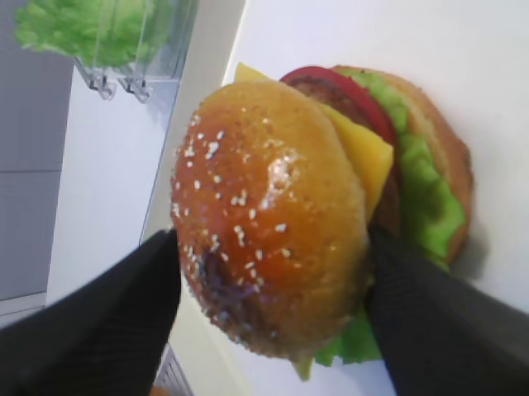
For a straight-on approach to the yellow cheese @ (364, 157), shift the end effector 1.0 in to the right and 1.4 in up.
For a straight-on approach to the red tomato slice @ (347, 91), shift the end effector 1.0 in to the right and 1.9 in up.
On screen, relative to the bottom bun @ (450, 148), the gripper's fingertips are lower.
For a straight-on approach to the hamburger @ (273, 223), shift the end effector 0.0 in to the right and 1.1 in up.
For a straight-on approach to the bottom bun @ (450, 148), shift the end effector 2.4 in to the right and 1.2 in up.
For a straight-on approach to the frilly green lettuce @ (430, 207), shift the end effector 2.0 in to the right and 0.6 in up.
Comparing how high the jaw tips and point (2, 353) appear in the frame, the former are higher.
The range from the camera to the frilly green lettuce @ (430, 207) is 5.1 in.
